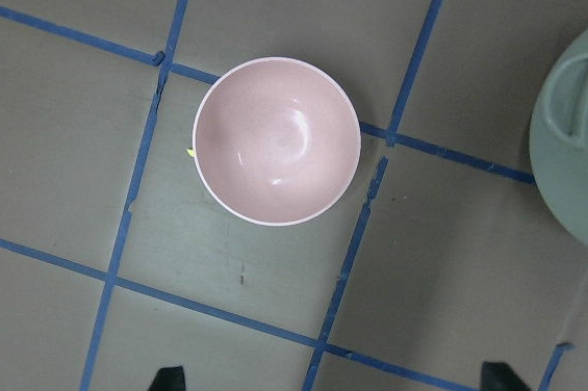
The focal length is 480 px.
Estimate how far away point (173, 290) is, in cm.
54.3
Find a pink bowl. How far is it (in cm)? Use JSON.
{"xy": [276, 136], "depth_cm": 49.9}
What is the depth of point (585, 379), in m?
0.52
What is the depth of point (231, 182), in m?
0.48
